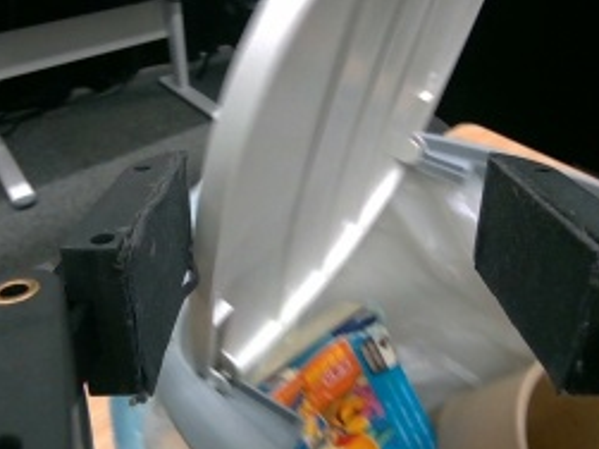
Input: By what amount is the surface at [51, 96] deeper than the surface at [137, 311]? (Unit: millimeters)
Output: Something like 2010 millimetres.
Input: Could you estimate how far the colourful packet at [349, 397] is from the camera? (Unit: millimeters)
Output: Looks like 275 millimetres.
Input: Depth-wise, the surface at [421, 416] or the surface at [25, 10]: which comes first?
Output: Going with the surface at [421, 416].
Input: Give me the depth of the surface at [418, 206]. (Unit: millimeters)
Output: It's about 262 millimetres away.
